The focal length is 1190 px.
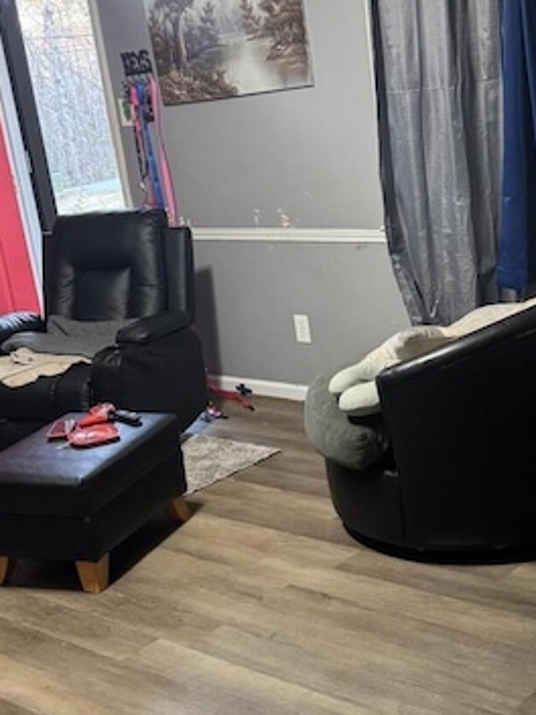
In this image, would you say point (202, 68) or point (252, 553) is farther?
point (202, 68)

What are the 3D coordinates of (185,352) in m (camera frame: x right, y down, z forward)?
(-0.34, -0.02, 4.99)

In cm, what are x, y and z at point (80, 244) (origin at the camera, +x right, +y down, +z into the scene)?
(-83, -49, 536)

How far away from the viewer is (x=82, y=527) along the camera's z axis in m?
3.62

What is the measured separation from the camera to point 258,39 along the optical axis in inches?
195

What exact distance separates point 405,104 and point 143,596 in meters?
2.05

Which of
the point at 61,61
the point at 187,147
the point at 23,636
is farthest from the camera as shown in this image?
the point at 61,61

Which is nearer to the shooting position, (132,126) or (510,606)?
(510,606)

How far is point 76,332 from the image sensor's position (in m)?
5.12

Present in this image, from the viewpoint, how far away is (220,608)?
3.47 metres

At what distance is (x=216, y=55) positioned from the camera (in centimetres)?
515

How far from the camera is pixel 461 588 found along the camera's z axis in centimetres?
337

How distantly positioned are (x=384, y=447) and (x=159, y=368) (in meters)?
1.53

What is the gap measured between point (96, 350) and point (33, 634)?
5.45ft

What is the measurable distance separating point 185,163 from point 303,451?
5.12 feet

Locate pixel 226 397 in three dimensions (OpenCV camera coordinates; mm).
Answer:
(-193, 190, 5550)

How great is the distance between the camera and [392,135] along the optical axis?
453 centimetres

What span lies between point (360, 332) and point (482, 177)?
968mm

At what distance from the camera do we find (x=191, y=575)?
3.72 metres

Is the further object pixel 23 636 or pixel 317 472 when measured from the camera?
pixel 317 472

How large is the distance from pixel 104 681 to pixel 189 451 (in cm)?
176

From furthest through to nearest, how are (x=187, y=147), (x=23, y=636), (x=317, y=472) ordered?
(x=187, y=147), (x=317, y=472), (x=23, y=636)

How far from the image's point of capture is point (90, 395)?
459cm
